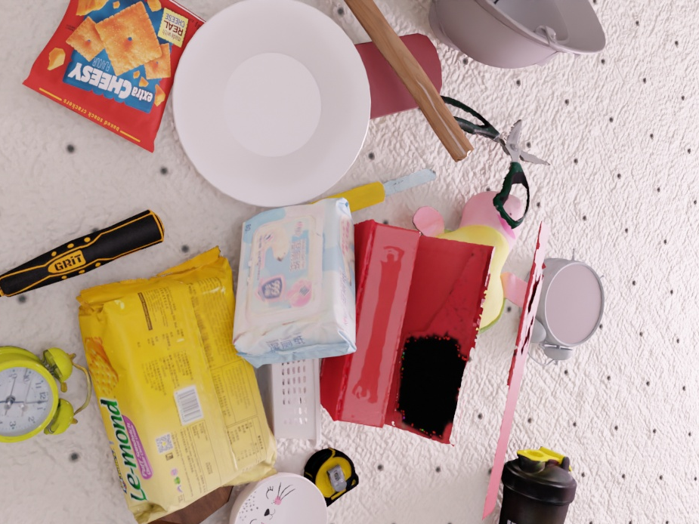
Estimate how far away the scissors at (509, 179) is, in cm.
85.4
